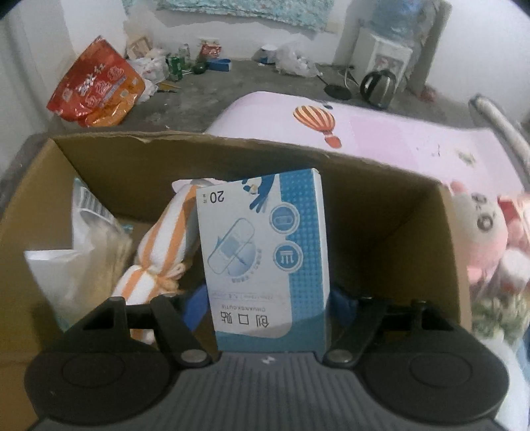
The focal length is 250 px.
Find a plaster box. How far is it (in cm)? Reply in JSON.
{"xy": [265, 258], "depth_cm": 12.1}
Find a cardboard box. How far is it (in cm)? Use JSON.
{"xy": [414, 212], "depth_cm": 14.1}
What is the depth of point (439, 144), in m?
0.33
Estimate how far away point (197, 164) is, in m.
0.15
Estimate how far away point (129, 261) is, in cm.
19.7
